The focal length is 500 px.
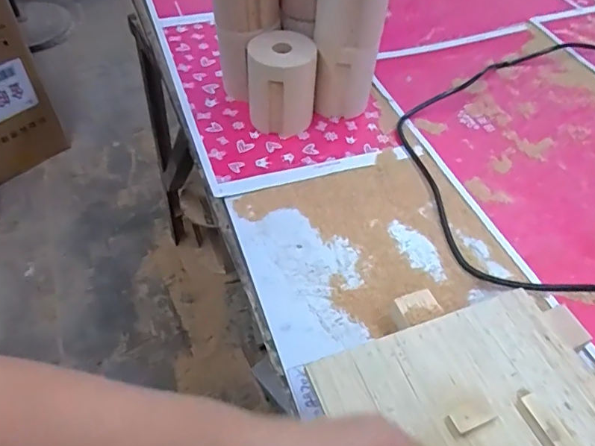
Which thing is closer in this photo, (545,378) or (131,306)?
(545,378)

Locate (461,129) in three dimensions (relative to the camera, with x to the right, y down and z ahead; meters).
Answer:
(0.212, -0.121, 0.645)

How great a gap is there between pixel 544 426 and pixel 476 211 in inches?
9.87

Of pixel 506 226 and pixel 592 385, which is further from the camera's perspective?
pixel 506 226

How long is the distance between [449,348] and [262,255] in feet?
0.642

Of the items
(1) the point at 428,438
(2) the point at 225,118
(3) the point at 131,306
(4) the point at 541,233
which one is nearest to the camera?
(1) the point at 428,438

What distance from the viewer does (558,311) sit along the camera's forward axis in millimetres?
438

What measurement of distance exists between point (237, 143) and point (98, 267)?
836mm

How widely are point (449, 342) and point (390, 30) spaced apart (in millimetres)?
598

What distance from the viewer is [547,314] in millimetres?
436

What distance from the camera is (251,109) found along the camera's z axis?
62.3cm

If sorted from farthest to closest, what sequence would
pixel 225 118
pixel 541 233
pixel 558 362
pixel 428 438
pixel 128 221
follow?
pixel 128 221
pixel 225 118
pixel 541 233
pixel 558 362
pixel 428 438

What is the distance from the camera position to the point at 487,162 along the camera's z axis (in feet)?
1.984

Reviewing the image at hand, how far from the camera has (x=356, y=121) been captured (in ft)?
2.130

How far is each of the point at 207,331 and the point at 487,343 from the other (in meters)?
0.905

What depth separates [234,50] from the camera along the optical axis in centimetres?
63.8

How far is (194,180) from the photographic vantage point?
3.866 feet

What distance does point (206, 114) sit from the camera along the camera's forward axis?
65.1 cm

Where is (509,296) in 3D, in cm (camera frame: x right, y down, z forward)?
(18.8, 6.5, 44.5)

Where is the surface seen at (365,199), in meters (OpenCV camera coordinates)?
(0.076, -0.026, 0.556)

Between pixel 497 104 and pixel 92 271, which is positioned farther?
pixel 92 271

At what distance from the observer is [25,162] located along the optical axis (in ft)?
5.053

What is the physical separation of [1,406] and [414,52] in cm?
70.9
